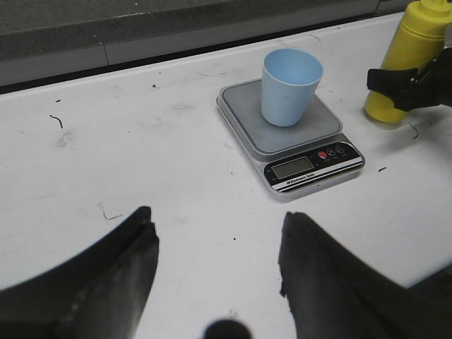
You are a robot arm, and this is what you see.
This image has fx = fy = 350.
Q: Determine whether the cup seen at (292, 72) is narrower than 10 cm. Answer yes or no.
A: yes
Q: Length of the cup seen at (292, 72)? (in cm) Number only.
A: 10.0
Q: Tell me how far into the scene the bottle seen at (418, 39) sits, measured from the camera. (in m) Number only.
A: 0.433
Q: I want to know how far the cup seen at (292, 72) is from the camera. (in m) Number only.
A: 0.465
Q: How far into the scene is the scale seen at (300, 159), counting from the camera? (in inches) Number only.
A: 18.2
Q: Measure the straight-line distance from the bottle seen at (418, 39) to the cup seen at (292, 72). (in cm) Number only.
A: 15.6
